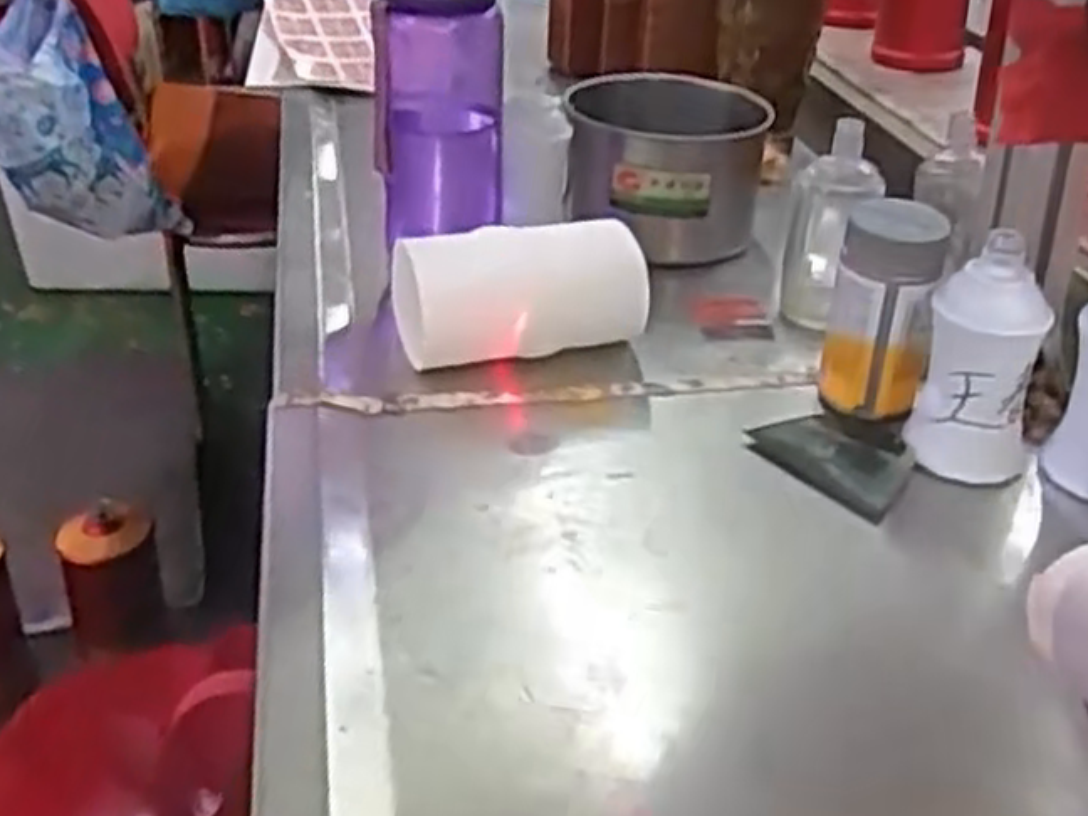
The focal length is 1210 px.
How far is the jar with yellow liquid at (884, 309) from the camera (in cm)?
62.1
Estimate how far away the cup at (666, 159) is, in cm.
82.6
